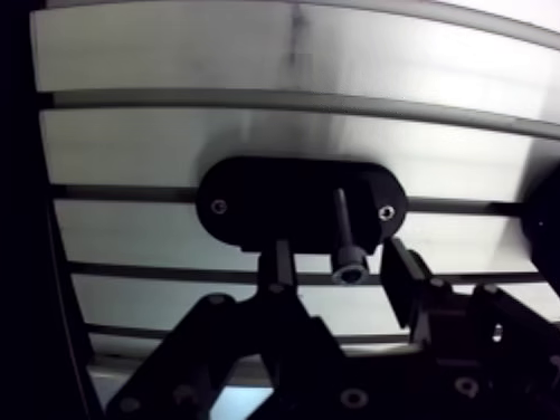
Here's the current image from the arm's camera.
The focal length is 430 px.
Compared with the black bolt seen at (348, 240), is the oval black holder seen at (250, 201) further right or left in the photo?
Left.
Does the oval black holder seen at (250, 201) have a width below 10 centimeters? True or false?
True.
